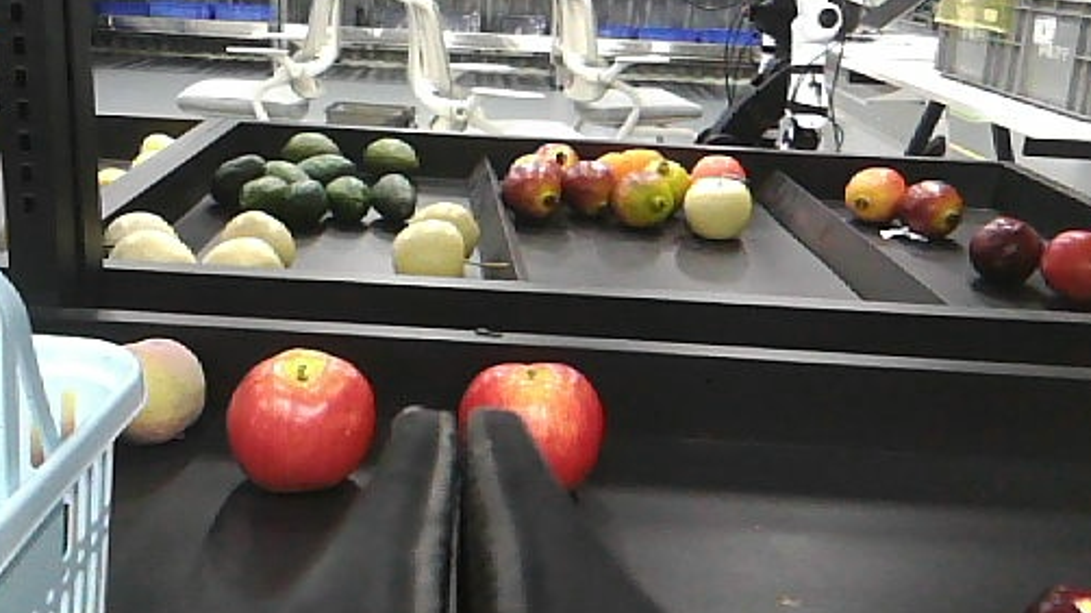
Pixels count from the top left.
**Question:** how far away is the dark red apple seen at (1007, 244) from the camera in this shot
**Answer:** around 1.19 m

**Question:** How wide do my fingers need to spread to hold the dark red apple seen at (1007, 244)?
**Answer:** around 0.07 m

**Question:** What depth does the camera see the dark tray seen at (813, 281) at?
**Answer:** around 1.21 m

